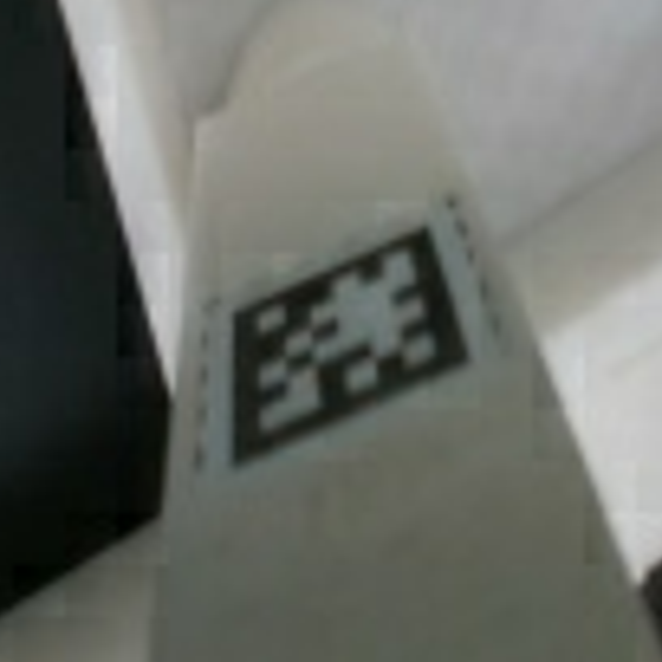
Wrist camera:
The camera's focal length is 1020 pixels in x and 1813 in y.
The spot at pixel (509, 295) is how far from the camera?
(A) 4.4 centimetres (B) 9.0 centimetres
(B) 9.0 centimetres
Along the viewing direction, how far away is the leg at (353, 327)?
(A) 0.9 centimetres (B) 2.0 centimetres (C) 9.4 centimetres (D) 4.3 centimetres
(C) 9.4 centimetres
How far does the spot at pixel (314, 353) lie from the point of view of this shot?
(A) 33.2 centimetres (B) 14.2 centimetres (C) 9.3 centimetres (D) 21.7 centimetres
(C) 9.3 centimetres
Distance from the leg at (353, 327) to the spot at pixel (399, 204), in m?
0.017 metres.
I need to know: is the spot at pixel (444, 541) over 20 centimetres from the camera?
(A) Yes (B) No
(B) No
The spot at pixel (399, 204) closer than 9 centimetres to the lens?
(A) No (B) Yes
(A) No
